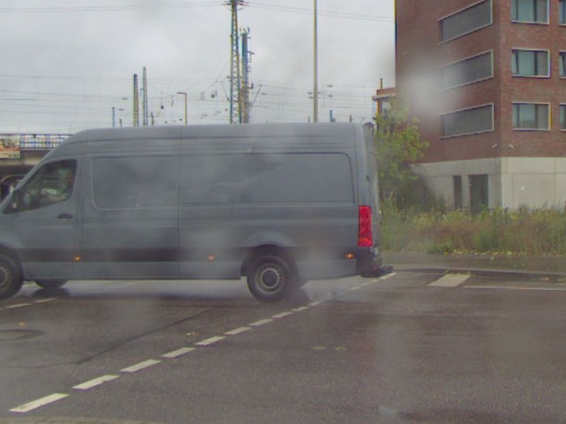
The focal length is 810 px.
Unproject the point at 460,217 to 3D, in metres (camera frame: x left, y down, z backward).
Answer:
(-4.85, 0.15, -21.71)

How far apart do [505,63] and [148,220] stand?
123 ft

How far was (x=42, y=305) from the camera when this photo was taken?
12.5 metres

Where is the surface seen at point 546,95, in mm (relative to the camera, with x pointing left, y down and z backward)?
(-15543, -6605, -46466)

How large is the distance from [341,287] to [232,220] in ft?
6.19

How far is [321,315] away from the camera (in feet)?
38.4

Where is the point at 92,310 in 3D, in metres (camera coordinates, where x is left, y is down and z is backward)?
(2.87, 1.44, -12.44)

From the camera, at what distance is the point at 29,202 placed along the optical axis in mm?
12725

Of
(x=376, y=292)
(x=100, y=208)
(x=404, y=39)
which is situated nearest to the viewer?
(x=376, y=292)

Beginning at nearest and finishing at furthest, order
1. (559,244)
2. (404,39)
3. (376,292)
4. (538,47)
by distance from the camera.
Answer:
1. (376,292)
2. (559,244)
3. (538,47)
4. (404,39)

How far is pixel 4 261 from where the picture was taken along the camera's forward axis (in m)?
12.8

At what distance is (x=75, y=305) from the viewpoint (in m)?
12.5

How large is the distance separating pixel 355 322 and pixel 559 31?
131 ft

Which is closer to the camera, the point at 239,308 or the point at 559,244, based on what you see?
the point at 239,308

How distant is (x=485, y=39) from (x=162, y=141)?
3777 centimetres

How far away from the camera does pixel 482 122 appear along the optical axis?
47300mm

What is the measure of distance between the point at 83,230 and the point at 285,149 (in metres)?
3.36

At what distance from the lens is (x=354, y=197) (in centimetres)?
1178

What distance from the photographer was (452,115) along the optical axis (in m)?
50.9

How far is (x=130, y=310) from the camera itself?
40.7 feet

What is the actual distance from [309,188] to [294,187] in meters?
0.22

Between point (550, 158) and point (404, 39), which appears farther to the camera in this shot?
point (404, 39)

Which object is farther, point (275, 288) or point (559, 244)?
point (559, 244)
